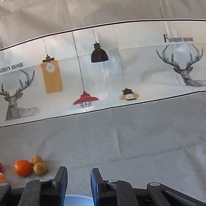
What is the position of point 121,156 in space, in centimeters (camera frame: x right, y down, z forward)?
(3.8, 10.8, 37.6)

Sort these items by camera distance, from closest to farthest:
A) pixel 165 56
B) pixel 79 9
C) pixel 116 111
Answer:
1. pixel 116 111
2. pixel 79 9
3. pixel 165 56

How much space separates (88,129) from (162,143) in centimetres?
18.5

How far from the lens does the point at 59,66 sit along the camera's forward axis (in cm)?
61.7

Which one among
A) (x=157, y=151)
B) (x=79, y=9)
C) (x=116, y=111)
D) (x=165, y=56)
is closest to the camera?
(x=157, y=151)

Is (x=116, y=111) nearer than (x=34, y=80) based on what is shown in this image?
Yes

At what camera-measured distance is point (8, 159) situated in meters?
0.402

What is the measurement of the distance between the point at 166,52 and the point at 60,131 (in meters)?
0.447

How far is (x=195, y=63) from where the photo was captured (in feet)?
2.079

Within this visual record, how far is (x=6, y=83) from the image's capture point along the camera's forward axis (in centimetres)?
62.0

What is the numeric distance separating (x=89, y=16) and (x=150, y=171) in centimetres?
50.5

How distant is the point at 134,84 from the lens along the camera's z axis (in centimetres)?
62.8

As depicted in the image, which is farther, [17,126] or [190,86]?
[190,86]

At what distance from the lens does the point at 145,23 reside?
0.600m

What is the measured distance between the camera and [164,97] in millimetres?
554

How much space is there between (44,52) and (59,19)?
12.6 cm

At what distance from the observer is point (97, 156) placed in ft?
1.260

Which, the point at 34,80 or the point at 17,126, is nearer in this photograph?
the point at 17,126

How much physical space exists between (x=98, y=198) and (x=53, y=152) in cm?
34.5

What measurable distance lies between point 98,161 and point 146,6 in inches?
20.89

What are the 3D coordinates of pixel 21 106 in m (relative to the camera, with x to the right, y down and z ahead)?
(-0.279, 0.006, 0.608)

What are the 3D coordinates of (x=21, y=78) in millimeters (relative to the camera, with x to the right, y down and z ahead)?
(-281, -93, 621)

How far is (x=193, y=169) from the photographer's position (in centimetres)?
31.4
